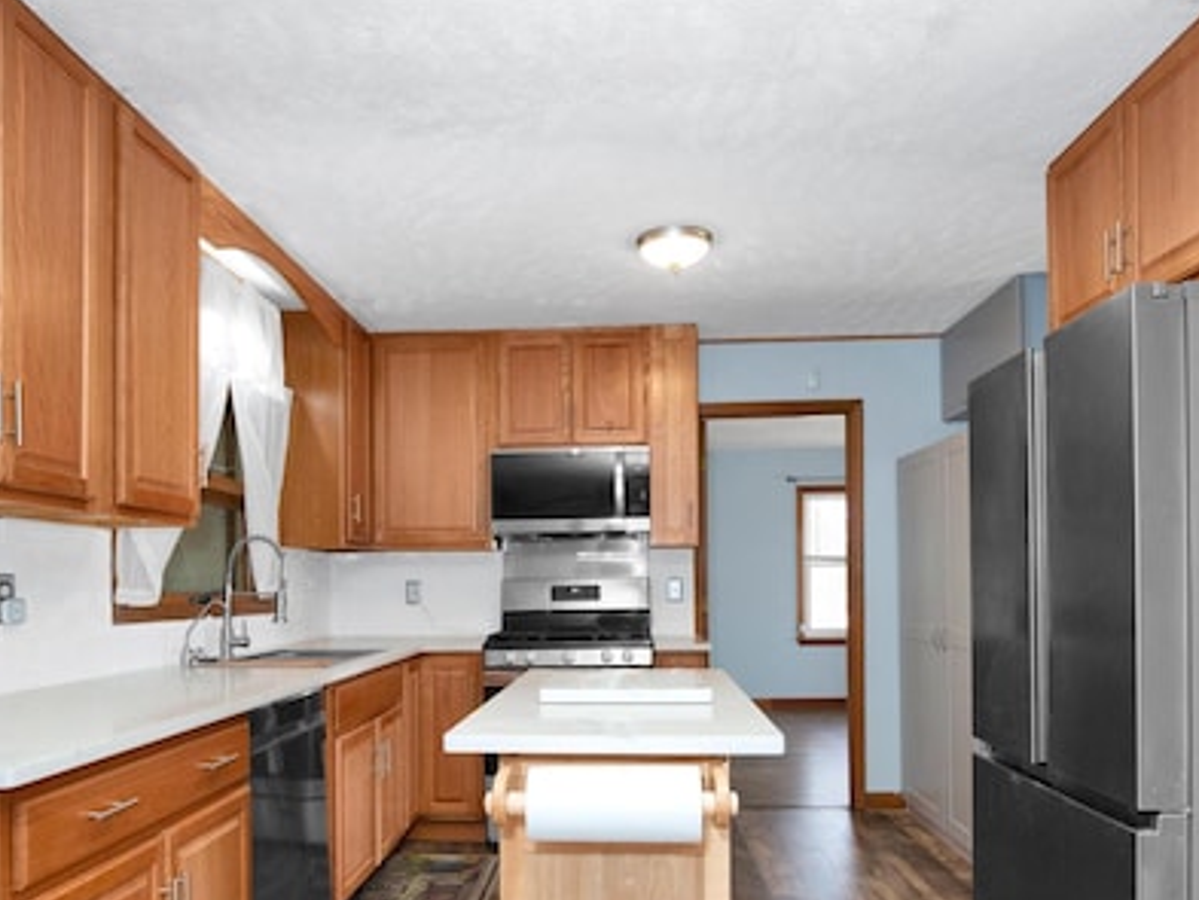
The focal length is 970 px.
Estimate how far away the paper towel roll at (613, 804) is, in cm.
160.1
